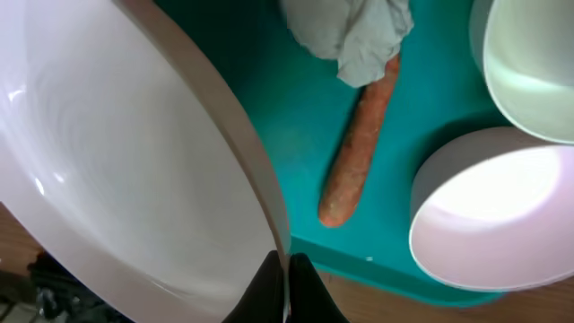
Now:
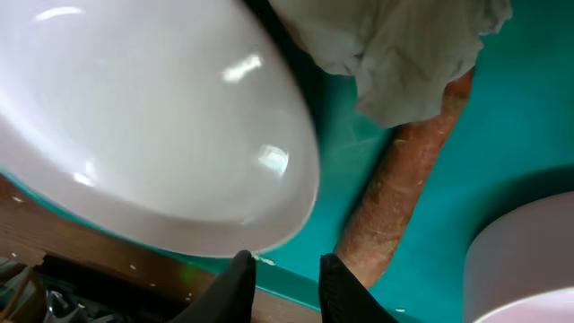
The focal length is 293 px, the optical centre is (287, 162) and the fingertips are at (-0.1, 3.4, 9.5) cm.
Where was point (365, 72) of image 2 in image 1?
[341, 53]
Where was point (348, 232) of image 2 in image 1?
[331, 177]
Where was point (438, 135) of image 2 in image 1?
[383, 96]
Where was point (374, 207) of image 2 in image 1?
[349, 151]
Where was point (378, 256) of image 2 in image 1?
[353, 188]
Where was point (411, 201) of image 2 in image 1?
[371, 144]
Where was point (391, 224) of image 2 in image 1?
[361, 162]
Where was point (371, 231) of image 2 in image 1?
[348, 168]
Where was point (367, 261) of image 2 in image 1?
[345, 194]
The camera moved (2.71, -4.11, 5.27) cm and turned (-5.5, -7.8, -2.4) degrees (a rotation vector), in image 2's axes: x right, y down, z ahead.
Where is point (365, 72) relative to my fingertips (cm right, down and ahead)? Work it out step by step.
Same point in image 1: (341, 53)
Lens distortion: small
Without the rotation = (341, 53) rotated by (5.5, 7.8, 2.4) degrees = (392, 18)
Disparity in y = 18 − 72 = -54 px
Pixels from centre = 18 − 162 = -144 px
Depth = (focal length × move down − pixels from centre × move ahead) ÷ disparity = (293 × (-4.11) − (-144) × 5.27) ÷ (-54) = (-1204.23 − (-758.88)) ÷ (-54) = -445.35 ÷ (-54) = 8.2 cm
Right of the camera = (x − centre x) × depth ÷ focal length = (365 − 287) × 8.2 ÷ 293 = 2.2 cm
Down from the camera = (y − centre y) × depth ÷ focal length = (72 − 162) × 8.2 ÷ 293 = -2.5 cm
Offset = (right, down, depth) − fingertips = (2.2, -2.5, 8.2) − (-0.1, 3.4, 9.5) = (2.3, -5.9, -1.3) cm
Between the fingers? no
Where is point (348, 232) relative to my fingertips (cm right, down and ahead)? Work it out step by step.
Same point in image 1: (331, 177)
Lens distortion: small
Without the rotation = (331, 177) rotated by (5.5, 7.8, 2.4) degrees = (373, 152)
Disparity in y = 152 − 232 = -80 px
Pixels from centre = 152 − 162 = -10 px
Depth = (focal length × move down − pixels from centre × move ahead) ÷ disparity = (293 × (-4.11) − (-10) × 5.27) ÷ (-80) = (-1204.23 − (-52.7)) ÷ (-80) = -1151.53 ÷ (-80) = 14.4 cm
Right of the camera = (x − centre x) × depth ÷ focal length = (348 − 287) × 14.4 ÷ 293 = 3.0 cm
Down from the camera = (y − centre y) × depth ÷ focal length = (232 − 162) × 14.4 ÷ 293 = 3.4 cm
Offset = (right, down, depth) − fingertips = (3.0, 3.4, 14.4) − (-0.1, 3.4, 9.5) = (3.1, 0.0, 4.9) cm
Between the fingers? no
